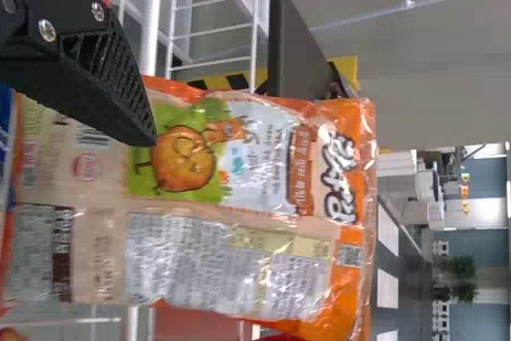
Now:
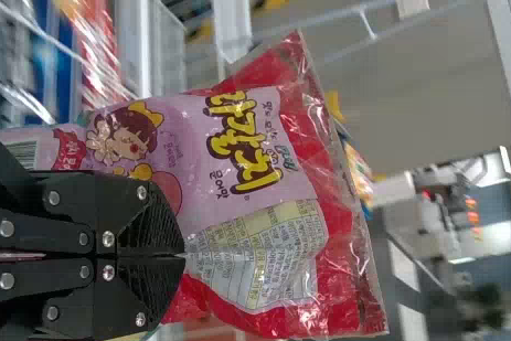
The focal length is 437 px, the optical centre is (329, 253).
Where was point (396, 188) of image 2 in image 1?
[400, 163]
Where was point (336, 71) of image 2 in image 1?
[358, 31]
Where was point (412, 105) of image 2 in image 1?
[433, 83]
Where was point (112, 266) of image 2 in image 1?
moved
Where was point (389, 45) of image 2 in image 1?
[421, 13]
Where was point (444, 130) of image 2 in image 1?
[460, 114]
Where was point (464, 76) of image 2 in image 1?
[495, 63]
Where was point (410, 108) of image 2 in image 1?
[430, 86]
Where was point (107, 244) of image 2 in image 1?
moved
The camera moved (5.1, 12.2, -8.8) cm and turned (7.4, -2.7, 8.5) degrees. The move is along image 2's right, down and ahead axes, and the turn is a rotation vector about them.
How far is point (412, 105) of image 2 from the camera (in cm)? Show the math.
In image 1: (433, 83)
Lens distortion: small
Without the rotation = (433, 83) rotated by (-7.4, 2.7, -8.5) degrees = (429, 129)
Shift in y = 129 − 105 = 24 px
Pixels from centre = 129 − 253 = -124 px
Depth = (focal length × move down − pixels from centre × move ahead) ÷ shift = (437 × 12.2 − (-124) × (-8.8)) ÷ 24 = (5331.4 − 1091.2) ÷ 24 = 4240.2 ÷ 24 = 176.7 cm
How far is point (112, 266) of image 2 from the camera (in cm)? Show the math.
In image 1: it moved, so can't triangulate
Depth by eye ≈ 13.2 cm
